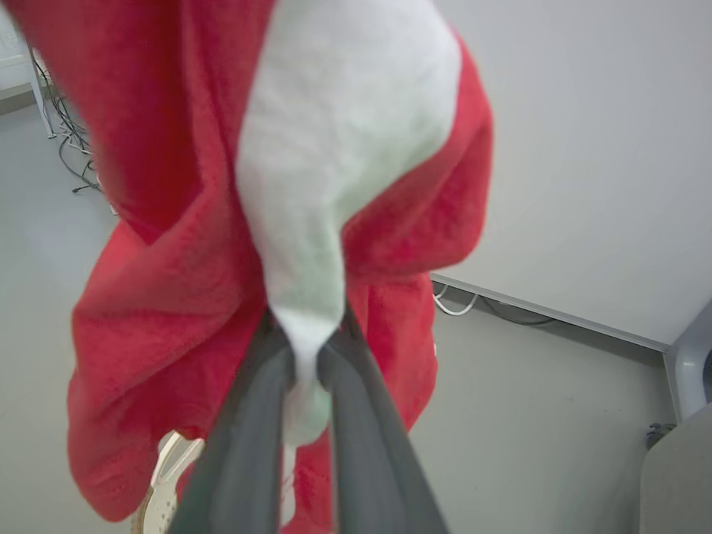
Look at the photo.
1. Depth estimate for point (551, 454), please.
Around 59.9 centimeters.
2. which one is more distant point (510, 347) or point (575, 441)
Point (510, 347).
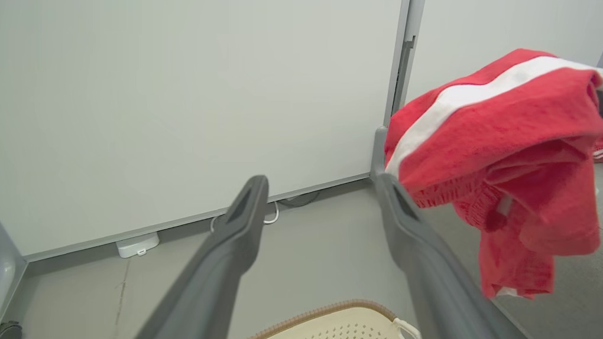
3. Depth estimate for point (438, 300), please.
Around 5.7 centimeters.
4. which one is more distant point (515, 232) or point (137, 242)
Point (137, 242).
